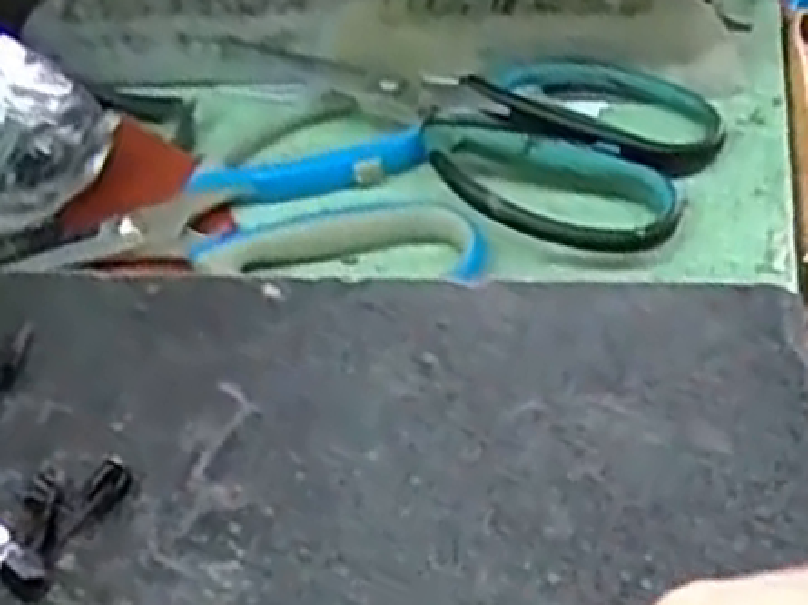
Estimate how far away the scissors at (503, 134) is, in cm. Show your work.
Edges: (201, 171), (671, 235)
Actual size parallel to the image plane ~ 17.3 cm
Size in pixels = sqrt((671 - 201)**2 + (235 - 171)**2) = 474 px
Focal length ~ 1360 px
Distance from the camera = focal length * actual size / size in pixels = 1360 * 17.3 / 474 = 49.6 cm
